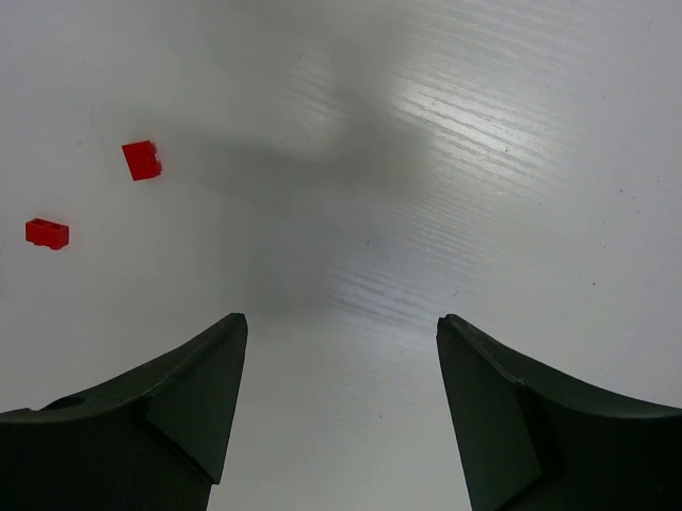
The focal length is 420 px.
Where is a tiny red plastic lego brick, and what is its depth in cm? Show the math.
Pixel: (141, 153)
Edges: (137, 143), (148, 177)
Span in the image = √((148 - 137)² + (177 - 143)²) = 36 px
Actual span ≈ 1.5 cm
Distance from the camera = focal length · actual span / span in the image = 420 · 1.5 / 36 = 17.5 cm
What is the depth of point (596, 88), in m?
0.170
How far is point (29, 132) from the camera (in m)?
0.184
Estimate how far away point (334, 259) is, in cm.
20.3
